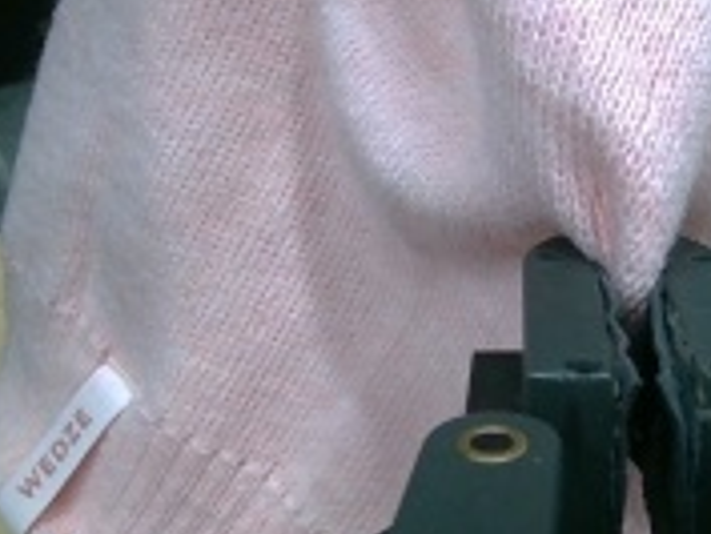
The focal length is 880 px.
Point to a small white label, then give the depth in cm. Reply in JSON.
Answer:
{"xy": [66, 443], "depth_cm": 20.2}

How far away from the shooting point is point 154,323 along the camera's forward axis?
0.184 meters

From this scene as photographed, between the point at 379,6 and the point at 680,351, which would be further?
the point at 379,6

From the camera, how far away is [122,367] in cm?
19.5

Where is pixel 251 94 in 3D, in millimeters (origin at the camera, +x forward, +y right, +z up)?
(161, -17, 31)

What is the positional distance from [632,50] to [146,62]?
0.102m

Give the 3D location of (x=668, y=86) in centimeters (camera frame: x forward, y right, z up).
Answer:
(8.7, 3.3, 1.9)

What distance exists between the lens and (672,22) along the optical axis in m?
0.086

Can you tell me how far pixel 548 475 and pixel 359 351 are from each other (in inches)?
4.07

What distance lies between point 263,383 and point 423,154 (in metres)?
0.070

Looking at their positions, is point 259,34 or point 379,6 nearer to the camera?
point 379,6

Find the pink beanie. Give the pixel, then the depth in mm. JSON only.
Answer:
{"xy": [459, 110], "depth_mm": 116}

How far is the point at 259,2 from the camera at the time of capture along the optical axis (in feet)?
0.495

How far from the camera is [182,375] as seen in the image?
0.182 metres

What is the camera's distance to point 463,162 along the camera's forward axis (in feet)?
0.382

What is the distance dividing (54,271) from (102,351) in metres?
0.020

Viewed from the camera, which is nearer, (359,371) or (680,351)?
(680,351)

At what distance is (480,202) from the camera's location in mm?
116

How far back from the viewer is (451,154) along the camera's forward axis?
119 millimetres
